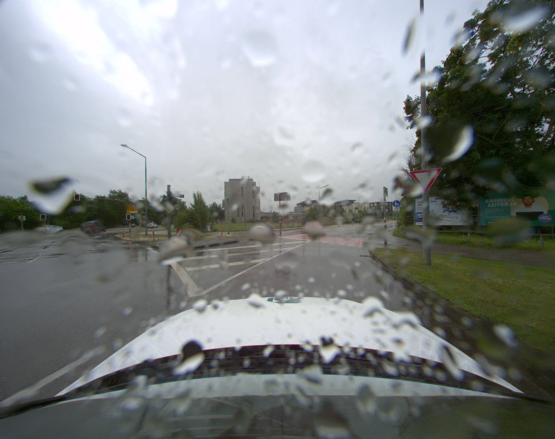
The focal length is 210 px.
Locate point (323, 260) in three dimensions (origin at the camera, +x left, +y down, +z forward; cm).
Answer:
(-163, 161, 796)

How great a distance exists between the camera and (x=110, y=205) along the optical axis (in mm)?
72590

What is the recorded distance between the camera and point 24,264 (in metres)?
7.65

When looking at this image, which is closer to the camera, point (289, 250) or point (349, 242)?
point (289, 250)

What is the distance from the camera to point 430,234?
50.7ft

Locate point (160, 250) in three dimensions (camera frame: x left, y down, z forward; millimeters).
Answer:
(6231, 1615, 10693)

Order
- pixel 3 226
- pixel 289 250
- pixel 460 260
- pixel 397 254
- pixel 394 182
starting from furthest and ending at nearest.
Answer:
pixel 3 226 → pixel 289 250 → pixel 397 254 → pixel 460 260 → pixel 394 182

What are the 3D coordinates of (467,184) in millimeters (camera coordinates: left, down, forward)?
(-13351, -2360, 14899)

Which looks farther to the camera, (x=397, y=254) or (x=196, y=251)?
(x=196, y=251)

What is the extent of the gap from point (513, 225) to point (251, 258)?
1909 cm

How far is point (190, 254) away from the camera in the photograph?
11.1m

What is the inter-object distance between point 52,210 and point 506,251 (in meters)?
79.0

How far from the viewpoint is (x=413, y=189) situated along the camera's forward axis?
69.0 ft

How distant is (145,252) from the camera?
10503mm

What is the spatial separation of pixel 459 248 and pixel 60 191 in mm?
77705

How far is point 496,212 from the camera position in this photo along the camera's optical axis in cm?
1555

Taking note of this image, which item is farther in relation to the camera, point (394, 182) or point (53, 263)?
point (53, 263)

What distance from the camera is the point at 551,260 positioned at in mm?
7188

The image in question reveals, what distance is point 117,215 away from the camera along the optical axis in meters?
74.1

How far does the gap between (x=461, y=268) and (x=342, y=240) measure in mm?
9068

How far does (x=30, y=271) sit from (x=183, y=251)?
5228 millimetres

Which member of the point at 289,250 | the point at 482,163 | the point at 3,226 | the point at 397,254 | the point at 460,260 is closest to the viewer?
the point at 460,260

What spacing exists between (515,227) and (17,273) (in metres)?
30.7
